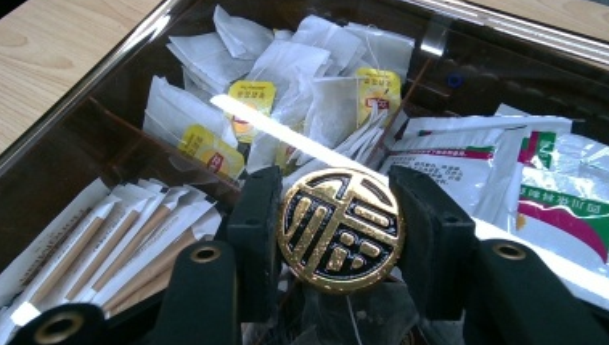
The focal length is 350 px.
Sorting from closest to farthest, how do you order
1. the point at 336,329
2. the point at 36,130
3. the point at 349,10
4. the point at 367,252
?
the point at 367,252
the point at 336,329
the point at 36,130
the point at 349,10

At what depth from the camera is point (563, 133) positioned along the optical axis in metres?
0.16

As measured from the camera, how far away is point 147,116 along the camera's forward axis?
0.18m

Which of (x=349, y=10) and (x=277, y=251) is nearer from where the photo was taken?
(x=277, y=251)

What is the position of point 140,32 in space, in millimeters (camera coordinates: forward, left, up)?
(175, 83, 71)

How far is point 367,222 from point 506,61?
135 mm

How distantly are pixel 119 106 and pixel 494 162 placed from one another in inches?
6.88

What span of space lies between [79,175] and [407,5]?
0.600 ft

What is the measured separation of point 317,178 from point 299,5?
5.97 inches

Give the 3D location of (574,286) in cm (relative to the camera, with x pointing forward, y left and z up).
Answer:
(13.0, -10.1, -4.3)

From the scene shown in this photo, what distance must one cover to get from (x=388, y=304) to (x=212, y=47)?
0.512 feet

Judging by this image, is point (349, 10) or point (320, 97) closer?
point (320, 97)

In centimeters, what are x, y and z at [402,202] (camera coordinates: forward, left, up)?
(8.9, -2.5, -0.8)

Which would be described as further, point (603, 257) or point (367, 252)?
point (603, 257)

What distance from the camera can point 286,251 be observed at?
86mm

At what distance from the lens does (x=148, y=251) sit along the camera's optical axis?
147mm

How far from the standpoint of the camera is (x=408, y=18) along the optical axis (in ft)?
0.59

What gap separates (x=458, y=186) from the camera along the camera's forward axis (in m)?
0.15

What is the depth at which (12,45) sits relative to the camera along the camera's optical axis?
26.1 cm

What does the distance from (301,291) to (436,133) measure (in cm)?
11.2

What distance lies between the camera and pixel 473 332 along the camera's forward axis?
2.77 inches

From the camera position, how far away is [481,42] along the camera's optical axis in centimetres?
16.9

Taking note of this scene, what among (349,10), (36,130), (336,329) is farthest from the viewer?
(349,10)
